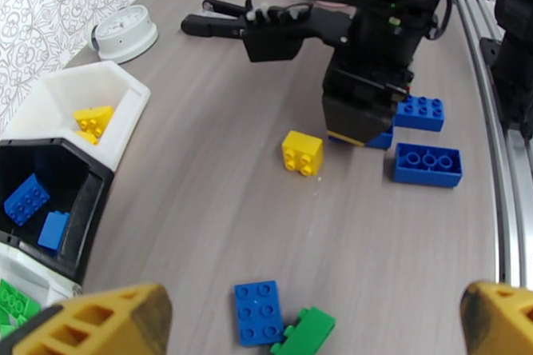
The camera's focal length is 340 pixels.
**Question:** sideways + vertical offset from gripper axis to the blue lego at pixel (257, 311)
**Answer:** left by 3.9cm; down by 11.9cm

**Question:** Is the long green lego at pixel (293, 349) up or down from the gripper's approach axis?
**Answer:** down

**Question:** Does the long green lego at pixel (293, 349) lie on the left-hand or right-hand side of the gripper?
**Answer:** left

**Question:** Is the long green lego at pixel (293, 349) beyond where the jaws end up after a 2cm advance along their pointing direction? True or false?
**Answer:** true

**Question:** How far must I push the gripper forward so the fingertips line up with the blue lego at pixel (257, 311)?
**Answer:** ~7.9cm

